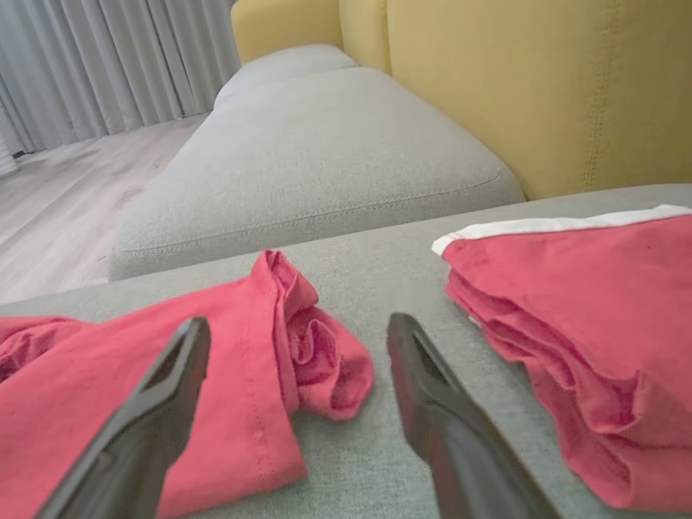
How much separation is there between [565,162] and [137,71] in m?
3.532

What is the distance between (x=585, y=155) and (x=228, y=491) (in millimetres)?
518

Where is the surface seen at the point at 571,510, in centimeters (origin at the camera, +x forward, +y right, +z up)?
(15.7, 7.9, -8.9)

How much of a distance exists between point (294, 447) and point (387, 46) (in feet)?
5.141

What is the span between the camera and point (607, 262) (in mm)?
229

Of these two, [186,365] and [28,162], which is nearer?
[186,365]

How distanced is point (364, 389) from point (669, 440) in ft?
0.369

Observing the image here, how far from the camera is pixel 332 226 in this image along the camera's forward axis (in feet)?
1.770

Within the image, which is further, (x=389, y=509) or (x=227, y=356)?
(x=227, y=356)

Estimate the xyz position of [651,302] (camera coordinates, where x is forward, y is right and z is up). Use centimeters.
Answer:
(19.8, 12.8, -1.9)

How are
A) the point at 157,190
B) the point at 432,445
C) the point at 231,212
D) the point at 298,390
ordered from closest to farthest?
the point at 432,445 → the point at 298,390 → the point at 231,212 → the point at 157,190

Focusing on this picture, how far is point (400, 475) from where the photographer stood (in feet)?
0.565

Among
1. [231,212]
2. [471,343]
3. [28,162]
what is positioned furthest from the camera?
[28,162]

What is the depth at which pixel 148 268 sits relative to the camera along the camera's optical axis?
1.757 ft

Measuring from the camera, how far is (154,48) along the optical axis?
322.0 cm

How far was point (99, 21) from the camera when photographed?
10.119 ft

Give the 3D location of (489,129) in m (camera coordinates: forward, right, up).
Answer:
(0.703, 0.212, 0.192)

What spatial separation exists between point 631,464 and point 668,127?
452 millimetres

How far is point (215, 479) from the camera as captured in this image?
0.531ft

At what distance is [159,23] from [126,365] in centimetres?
365.6

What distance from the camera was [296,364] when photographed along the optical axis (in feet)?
0.679

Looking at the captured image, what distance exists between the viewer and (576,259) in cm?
23.5

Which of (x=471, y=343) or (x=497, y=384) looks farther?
(x=471, y=343)
